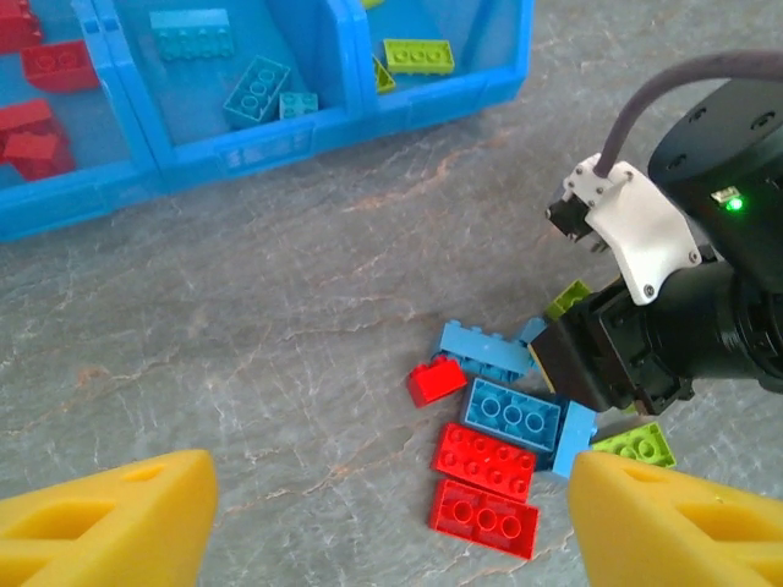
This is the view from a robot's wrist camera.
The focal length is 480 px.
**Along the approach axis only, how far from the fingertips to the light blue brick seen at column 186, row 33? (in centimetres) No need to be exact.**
39

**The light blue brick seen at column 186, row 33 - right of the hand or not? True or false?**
False

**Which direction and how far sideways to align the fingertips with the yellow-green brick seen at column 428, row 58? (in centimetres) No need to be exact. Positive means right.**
3

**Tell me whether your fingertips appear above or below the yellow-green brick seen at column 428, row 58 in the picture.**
Below

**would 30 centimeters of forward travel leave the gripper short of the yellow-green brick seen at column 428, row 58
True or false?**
True

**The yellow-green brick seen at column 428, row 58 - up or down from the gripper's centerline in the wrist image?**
up

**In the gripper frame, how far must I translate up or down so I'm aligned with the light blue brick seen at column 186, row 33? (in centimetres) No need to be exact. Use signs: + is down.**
-10

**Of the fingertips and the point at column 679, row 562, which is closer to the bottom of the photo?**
The point at column 679, row 562

